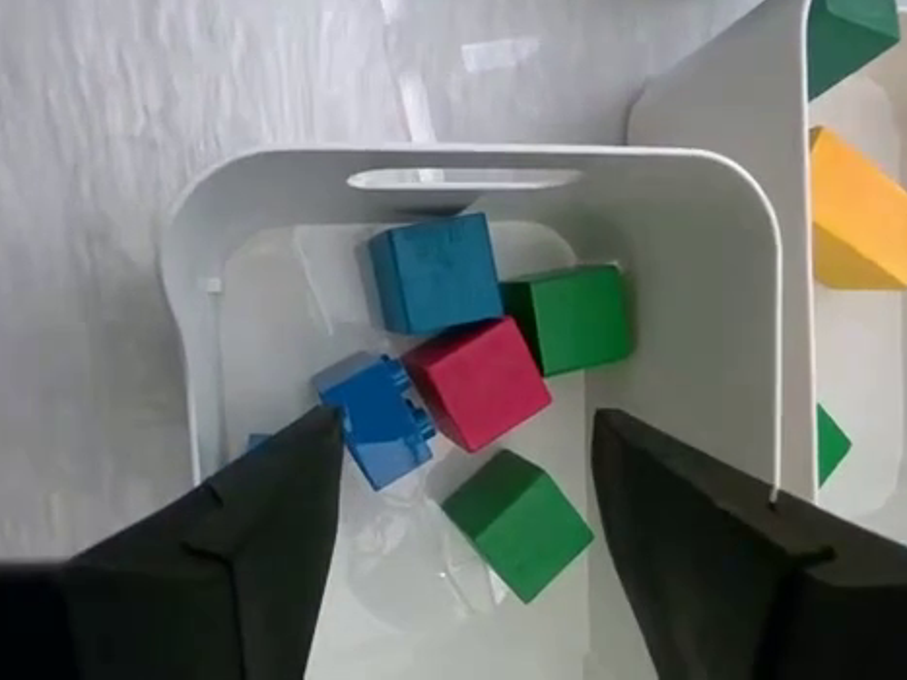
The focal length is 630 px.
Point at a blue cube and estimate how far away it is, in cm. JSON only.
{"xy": [436, 272], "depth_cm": 18.1}
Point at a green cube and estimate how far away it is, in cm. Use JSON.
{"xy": [570, 319], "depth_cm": 19.0}
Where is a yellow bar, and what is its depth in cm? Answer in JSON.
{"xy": [863, 210], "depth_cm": 21.5}
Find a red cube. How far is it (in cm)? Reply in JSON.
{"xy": [474, 385], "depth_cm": 18.2}
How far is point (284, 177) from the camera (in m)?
0.14
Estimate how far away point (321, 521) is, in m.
0.09
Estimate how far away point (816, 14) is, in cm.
15.6
